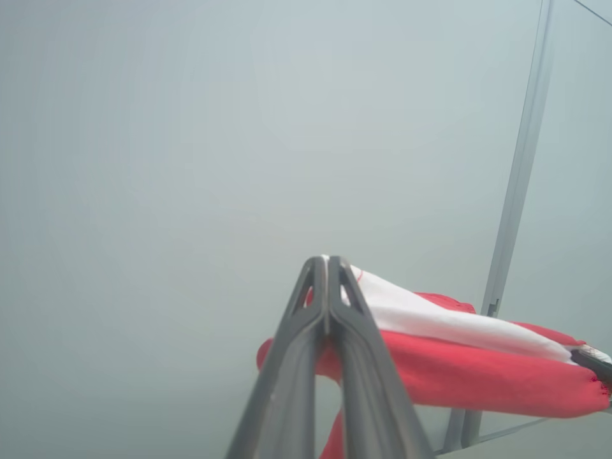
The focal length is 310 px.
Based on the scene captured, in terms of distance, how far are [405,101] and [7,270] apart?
59.2 centimetres

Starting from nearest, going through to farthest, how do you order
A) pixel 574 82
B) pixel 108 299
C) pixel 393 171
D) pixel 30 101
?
pixel 30 101 → pixel 108 299 → pixel 393 171 → pixel 574 82

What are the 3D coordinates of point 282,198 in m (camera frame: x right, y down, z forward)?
(-0.036, -0.046, 0.483)

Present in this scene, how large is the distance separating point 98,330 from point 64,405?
0.120 metres

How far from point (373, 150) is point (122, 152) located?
35.7cm

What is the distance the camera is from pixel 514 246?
687mm

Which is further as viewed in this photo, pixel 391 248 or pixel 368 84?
pixel 391 248

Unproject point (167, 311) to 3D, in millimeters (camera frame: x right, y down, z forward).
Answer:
(-195, 116, 463)

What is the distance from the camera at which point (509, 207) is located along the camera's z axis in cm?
66.0

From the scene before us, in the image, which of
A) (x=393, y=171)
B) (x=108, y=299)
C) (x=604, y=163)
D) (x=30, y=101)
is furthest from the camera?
(x=604, y=163)

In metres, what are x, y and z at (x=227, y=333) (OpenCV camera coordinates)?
(-0.123, 0.164, 0.509)

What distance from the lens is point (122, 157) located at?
1.315ft

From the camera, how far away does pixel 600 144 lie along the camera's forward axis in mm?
701

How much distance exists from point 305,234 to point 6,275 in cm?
37.8

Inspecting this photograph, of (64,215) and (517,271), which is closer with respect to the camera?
(64,215)

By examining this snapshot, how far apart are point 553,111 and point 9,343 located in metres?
1.009

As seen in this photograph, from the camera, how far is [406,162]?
0.539 meters

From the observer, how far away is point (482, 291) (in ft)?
2.284

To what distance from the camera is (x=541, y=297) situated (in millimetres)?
767

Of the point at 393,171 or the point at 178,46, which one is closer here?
the point at 178,46

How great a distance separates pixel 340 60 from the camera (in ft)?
1.488

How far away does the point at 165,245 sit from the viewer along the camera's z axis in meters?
0.442

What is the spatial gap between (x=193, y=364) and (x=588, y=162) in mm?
963
